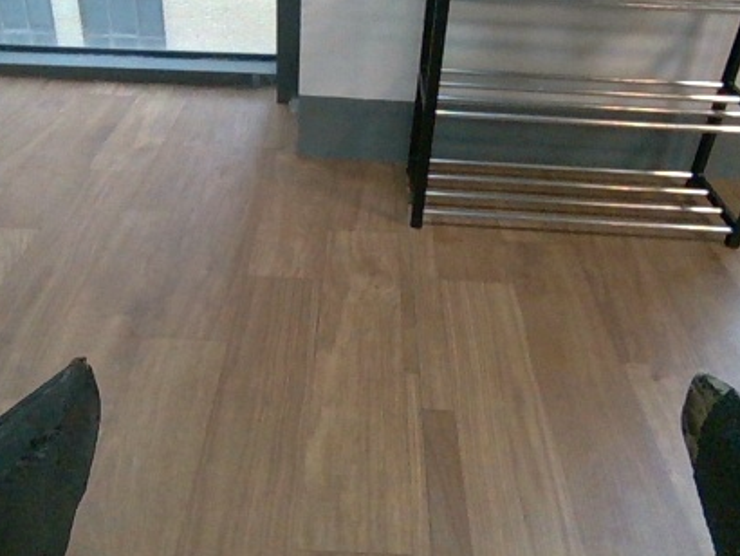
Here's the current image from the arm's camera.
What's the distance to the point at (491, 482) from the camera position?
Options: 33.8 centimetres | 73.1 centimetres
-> 73.1 centimetres
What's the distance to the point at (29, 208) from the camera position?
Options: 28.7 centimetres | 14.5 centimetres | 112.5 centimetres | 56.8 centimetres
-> 112.5 centimetres
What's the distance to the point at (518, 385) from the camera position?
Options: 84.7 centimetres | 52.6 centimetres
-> 84.7 centimetres
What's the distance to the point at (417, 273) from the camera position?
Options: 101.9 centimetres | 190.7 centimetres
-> 101.9 centimetres
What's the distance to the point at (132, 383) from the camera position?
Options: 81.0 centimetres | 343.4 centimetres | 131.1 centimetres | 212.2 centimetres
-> 81.0 centimetres
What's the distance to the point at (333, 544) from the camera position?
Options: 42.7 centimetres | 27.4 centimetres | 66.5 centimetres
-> 66.5 centimetres
